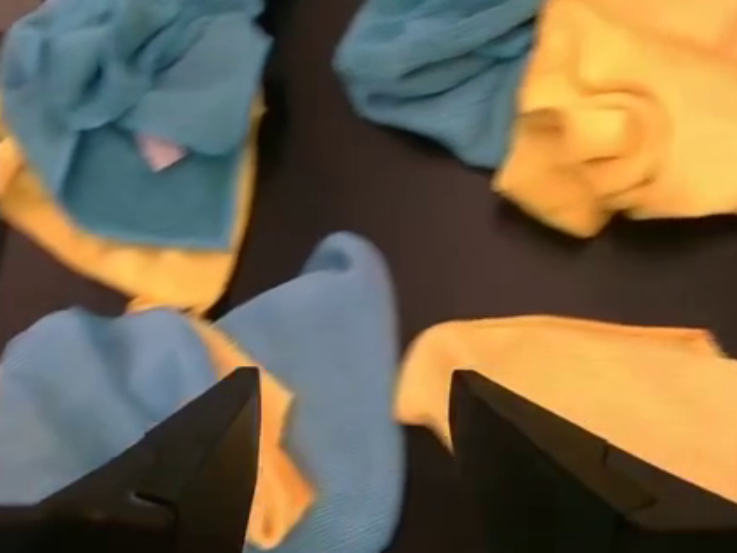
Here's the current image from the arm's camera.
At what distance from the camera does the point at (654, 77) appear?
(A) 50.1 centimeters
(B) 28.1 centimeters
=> (B) 28.1 centimeters
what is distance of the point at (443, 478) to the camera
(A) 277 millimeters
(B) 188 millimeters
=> (A) 277 millimeters
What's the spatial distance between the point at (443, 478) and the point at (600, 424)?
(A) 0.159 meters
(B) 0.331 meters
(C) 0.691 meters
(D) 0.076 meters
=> (D) 0.076 meters
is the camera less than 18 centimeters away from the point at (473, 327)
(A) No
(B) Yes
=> (A) No
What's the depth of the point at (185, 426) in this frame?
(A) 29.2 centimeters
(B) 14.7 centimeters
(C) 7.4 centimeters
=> (C) 7.4 centimeters
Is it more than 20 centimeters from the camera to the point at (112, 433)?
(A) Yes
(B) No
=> (A) Yes
